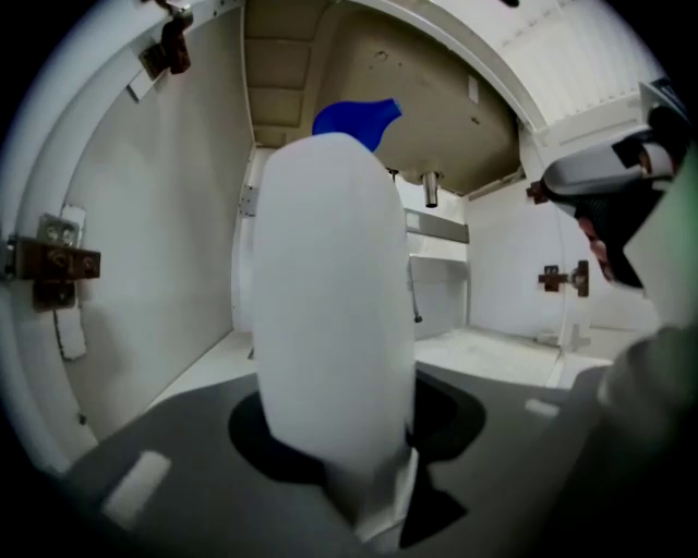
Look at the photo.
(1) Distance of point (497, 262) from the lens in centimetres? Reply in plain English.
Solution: That's 30.2 centimeters.
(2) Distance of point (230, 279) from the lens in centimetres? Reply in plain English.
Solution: That's 33.1 centimeters.
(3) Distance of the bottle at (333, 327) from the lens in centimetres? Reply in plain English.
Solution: That's 4.4 centimeters.
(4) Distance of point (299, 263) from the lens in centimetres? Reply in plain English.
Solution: That's 4.5 centimeters.
